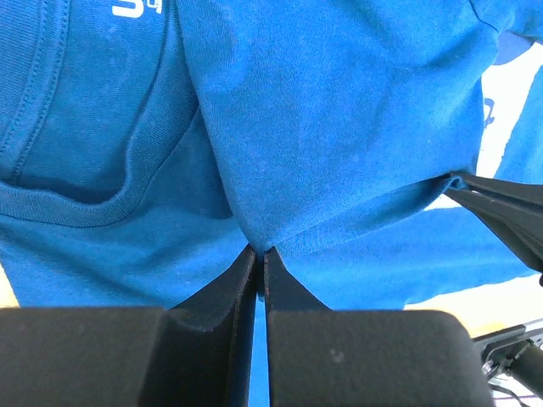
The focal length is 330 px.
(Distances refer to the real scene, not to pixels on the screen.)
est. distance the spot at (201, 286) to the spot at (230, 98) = 11.2 centimetres
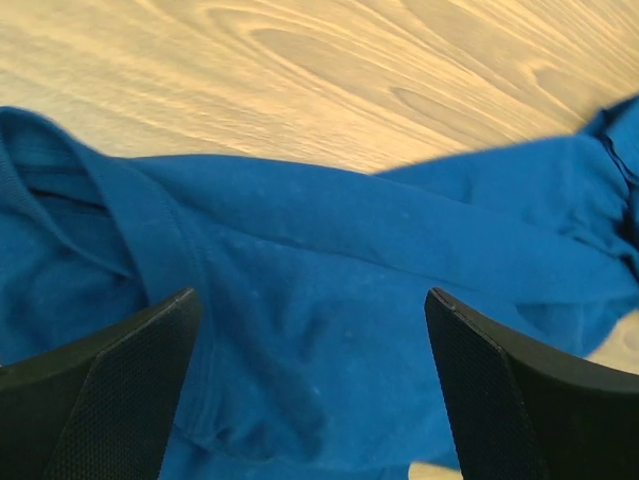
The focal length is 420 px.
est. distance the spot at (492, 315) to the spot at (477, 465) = 19.4 centimetres
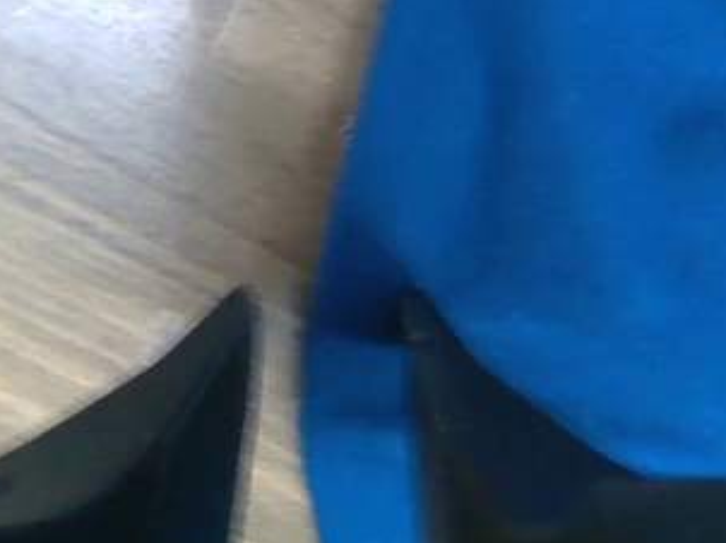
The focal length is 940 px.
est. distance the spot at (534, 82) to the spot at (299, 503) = 9.0 centimetres
